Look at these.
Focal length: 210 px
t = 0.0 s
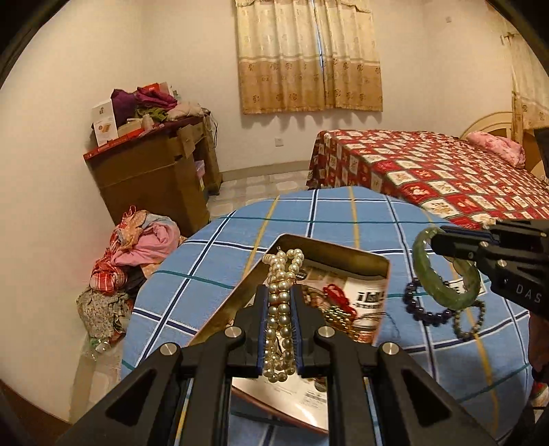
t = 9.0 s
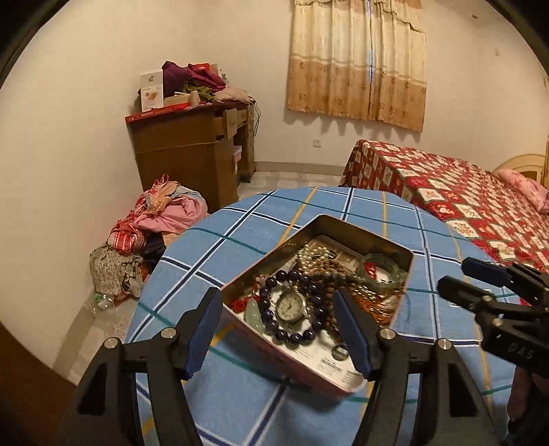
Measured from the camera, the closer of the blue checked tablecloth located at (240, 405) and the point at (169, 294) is the blue checked tablecloth located at (240, 405).
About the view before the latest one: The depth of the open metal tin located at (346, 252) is 25.0 cm.
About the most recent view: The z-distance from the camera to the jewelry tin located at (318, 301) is 20.9 cm.
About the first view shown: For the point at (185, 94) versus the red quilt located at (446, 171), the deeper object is the point at (185, 94).
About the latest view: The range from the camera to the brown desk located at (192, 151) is 103.9 cm.
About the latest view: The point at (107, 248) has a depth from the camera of 81.8 cm.
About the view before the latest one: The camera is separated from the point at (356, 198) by 41.2 cm.
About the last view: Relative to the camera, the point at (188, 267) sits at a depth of 25.8 cm.
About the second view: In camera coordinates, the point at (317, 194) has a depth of 43.4 cm.
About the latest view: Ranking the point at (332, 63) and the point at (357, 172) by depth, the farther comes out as the point at (332, 63).
